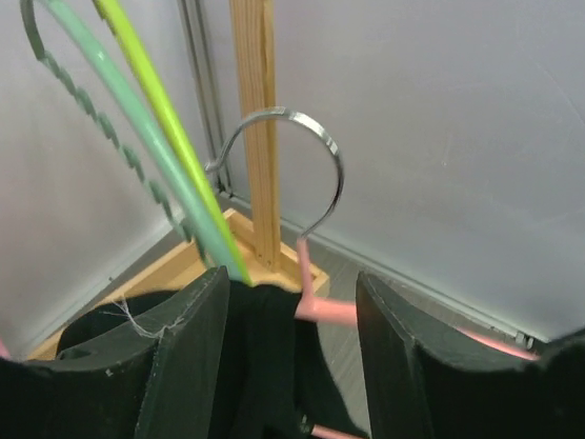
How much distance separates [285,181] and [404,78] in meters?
0.326

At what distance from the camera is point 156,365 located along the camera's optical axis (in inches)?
2.91

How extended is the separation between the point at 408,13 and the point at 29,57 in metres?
0.460

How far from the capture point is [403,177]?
0.640 meters

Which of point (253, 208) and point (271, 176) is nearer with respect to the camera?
point (271, 176)

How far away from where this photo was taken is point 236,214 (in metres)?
0.753

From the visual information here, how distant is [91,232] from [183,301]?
65.3 cm

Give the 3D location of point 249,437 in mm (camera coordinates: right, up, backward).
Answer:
(-21, -106, -197)

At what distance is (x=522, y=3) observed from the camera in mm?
423

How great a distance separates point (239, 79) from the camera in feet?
1.541

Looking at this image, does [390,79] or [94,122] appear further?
[94,122]

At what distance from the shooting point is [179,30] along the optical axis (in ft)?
2.199

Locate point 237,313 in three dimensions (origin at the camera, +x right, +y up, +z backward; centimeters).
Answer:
(-2.5, -4.2, -18.4)

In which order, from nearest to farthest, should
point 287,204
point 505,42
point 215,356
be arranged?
point 215,356, point 505,42, point 287,204

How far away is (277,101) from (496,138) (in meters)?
0.342

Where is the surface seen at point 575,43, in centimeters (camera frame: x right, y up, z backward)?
(28.9, 18.0, -41.9)

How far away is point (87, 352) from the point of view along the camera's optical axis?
0.242 feet

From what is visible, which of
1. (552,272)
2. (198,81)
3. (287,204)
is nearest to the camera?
(552,272)

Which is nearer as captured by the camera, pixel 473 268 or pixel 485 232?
pixel 485 232

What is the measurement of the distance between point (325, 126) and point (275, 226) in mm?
183

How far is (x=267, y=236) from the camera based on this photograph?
650 mm

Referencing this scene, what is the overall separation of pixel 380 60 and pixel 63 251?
1.827 ft

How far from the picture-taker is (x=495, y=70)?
0.476 meters
